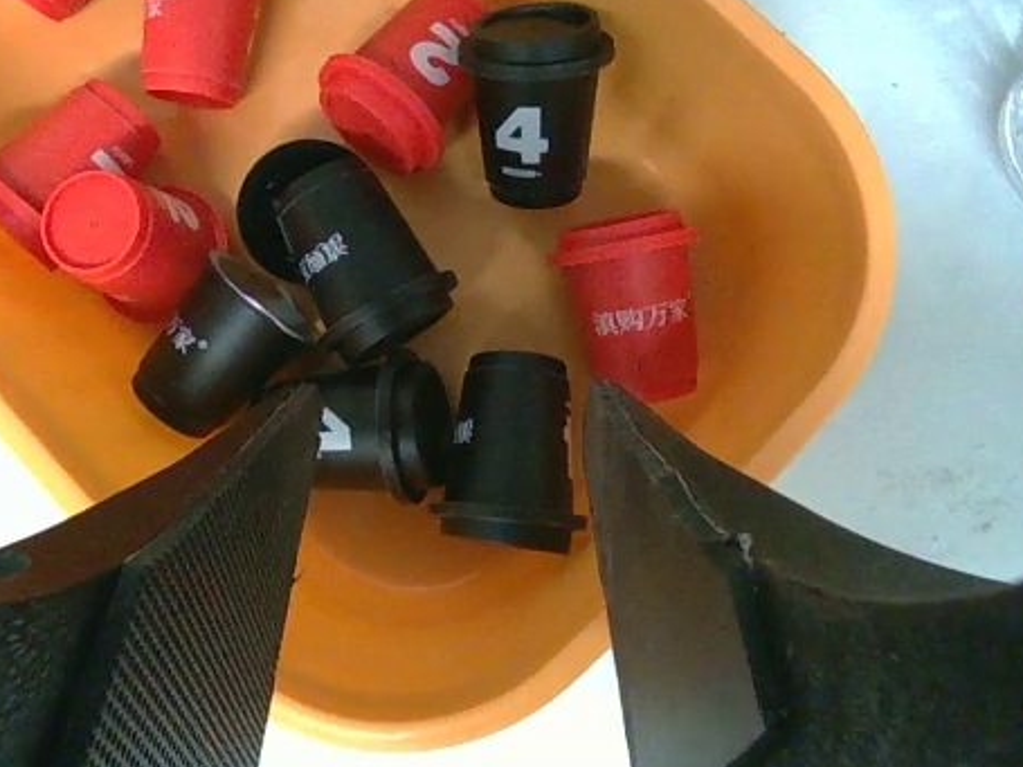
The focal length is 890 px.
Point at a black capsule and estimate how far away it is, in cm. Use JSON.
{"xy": [513, 446], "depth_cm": 19.8}
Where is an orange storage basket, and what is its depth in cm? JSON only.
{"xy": [788, 149], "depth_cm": 18.5}
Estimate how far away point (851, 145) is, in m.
0.168
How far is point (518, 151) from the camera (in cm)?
20.6
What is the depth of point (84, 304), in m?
0.227
